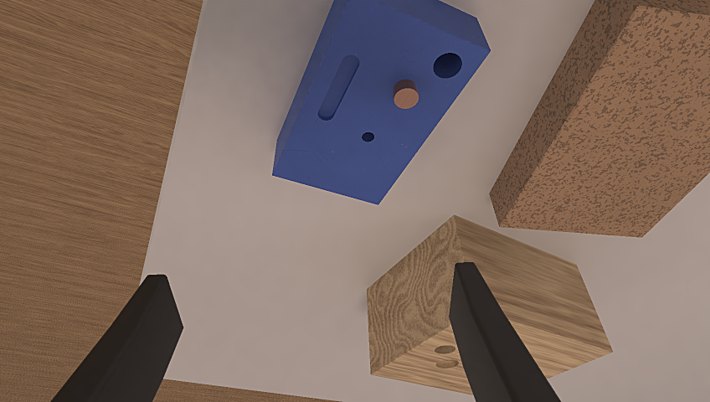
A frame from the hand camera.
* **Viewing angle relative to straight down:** 49°
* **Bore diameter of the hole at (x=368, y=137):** 7 mm
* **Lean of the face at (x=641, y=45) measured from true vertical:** 90°
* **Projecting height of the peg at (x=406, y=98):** 7 mm
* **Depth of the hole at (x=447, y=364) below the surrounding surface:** 4 mm
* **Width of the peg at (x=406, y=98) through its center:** 12 mm
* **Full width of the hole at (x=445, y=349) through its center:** 16 mm
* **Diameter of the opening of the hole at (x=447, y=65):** 13 mm
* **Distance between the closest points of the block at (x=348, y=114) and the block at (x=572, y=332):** 78 mm
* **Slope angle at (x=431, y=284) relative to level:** 90°
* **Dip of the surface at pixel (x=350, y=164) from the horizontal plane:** 0°
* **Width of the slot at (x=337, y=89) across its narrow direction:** 8 mm
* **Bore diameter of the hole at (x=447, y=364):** 18 mm
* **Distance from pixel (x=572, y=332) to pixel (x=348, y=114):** 238 mm
